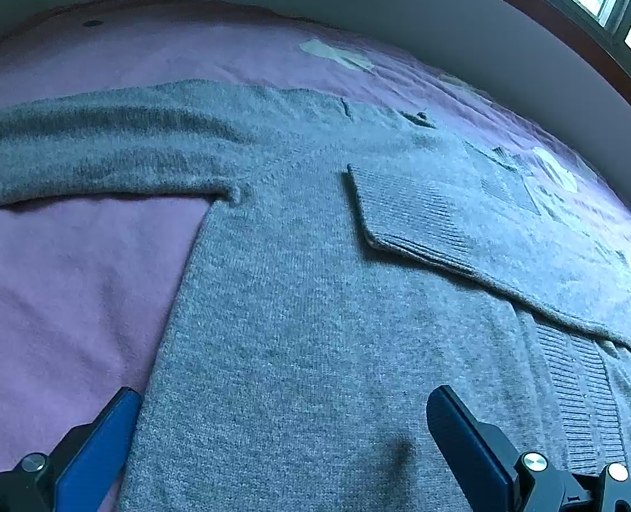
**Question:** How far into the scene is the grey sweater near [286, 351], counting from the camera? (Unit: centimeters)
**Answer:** Around 12.0 centimeters.

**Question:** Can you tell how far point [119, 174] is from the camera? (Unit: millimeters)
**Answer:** The depth is 156 millimeters.

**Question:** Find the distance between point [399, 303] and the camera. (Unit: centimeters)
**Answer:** About 15.5 centimeters.

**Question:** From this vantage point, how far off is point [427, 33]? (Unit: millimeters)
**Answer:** Somewhere near 565 millimeters.

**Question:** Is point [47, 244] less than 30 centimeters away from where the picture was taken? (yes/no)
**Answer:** Yes

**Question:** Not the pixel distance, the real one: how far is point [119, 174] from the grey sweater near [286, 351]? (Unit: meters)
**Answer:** Around 0.125 meters.

